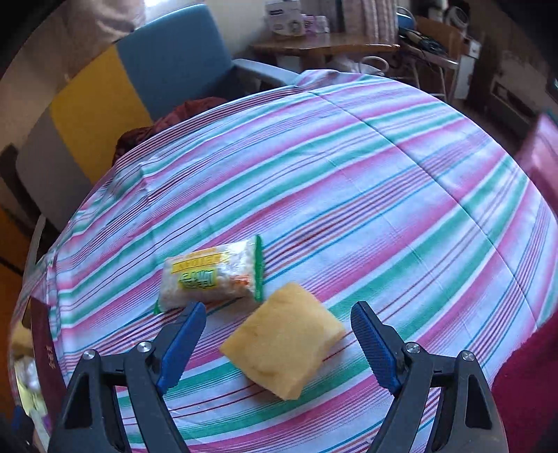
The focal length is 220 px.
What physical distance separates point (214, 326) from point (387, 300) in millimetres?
142

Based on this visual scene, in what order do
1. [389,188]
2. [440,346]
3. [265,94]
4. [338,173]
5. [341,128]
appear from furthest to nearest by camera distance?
1. [265,94]
2. [341,128]
3. [338,173]
4. [389,188]
5. [440,346]

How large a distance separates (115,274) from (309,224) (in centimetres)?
24.4

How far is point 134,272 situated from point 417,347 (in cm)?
26.6

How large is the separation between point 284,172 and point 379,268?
0.471ft

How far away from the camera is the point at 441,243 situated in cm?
15.6

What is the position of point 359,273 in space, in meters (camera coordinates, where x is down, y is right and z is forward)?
(0.024, 0.065, 0.163)

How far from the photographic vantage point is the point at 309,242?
0.185 m

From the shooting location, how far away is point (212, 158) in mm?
272

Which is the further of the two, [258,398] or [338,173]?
[338,173]

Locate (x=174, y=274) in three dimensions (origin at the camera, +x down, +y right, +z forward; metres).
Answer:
(0.027, -0.089, 0.168)

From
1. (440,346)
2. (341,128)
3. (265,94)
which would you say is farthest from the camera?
(265,94)

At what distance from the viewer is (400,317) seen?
137 mm

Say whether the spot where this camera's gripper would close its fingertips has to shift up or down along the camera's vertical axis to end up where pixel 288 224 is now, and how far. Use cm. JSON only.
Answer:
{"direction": "up", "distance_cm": 5.4}

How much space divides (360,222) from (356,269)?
47mm

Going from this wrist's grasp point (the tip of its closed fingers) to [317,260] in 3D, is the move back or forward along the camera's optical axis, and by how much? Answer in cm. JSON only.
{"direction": "forward", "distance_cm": 4.6}

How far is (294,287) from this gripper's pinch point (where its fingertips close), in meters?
0.020

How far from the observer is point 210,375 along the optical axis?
0.144 meters

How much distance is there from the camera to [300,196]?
0.693ft

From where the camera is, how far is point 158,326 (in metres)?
0.173

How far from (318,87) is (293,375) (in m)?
0.482

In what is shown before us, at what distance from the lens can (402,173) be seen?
0.662 ft

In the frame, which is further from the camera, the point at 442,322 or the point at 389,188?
the point at 389,188

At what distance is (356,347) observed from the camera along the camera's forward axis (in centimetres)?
13.5

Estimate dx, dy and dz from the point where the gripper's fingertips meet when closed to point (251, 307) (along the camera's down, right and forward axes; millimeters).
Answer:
(15, -23, 38)

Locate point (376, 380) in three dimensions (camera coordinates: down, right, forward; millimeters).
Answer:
(99, 71, 119)
